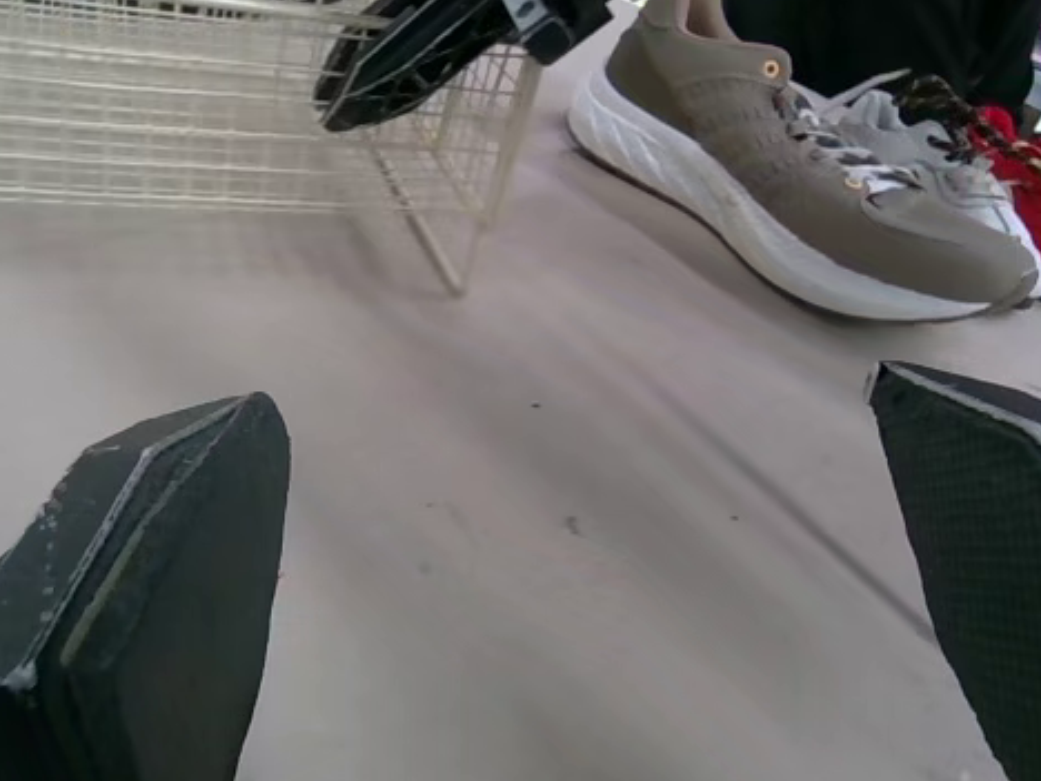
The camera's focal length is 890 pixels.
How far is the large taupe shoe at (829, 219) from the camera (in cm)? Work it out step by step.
Physical size ≈ 21.5 cm
Opposite edges: (622, 42), (943, 317)
Size in pixels = sqrt((943 - 622)^2 + (317 - 42)^2) = 423 px
Distance = focal length * physical size / size in pixels = 890 * 21.5 / 423 = 45.2 cm
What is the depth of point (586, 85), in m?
0.51
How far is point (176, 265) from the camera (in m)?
0.30
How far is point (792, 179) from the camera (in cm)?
41.6
